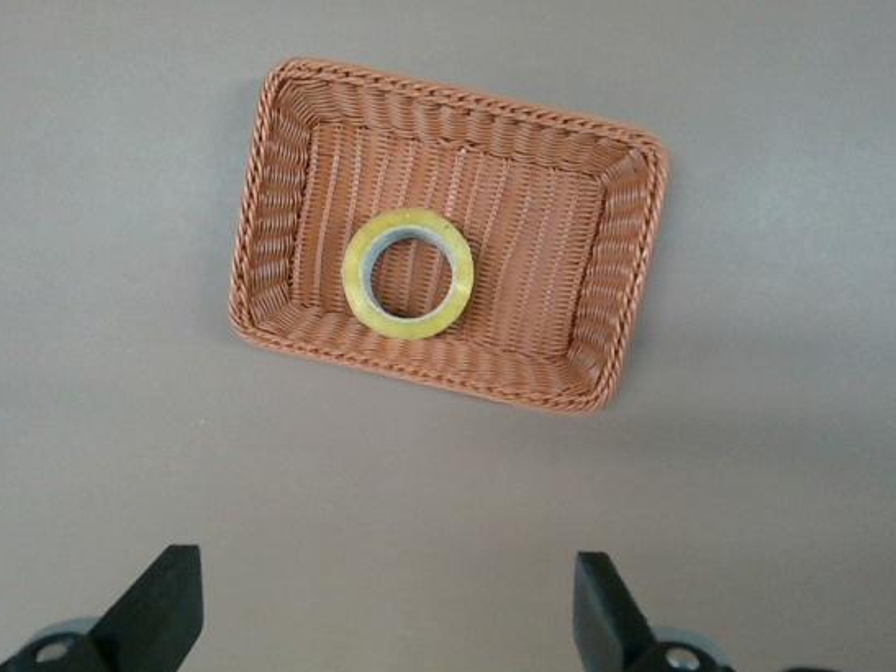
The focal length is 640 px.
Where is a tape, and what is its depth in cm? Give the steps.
Pixel: (397, 225)
Edges: (343, 273), (474, 273)
Span in the image = 474 − 343 = 131 px
Real span ≈ 11.4 cm
Distance = focal length × real span / span in the image = 640 × 11.4 / 131 = 55.7 cm
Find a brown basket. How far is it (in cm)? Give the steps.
Pixel: (549, 190)
Edges: (244, 193), (643, 280)
Span in the image = √((643 − 244)² + (280 − 193)²) = 408 px
Real span ≈ 34.6 cm
Distance = focal length × real span / span in the image = 640 × 34.6 / 408 = 54.3 cm
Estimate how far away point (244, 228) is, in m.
0.54
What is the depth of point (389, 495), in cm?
63.6
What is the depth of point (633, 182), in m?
0.55
